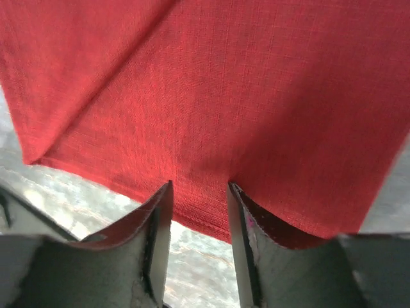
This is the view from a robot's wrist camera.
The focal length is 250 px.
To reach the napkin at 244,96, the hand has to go right.
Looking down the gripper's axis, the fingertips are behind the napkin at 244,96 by 0.8 inches.
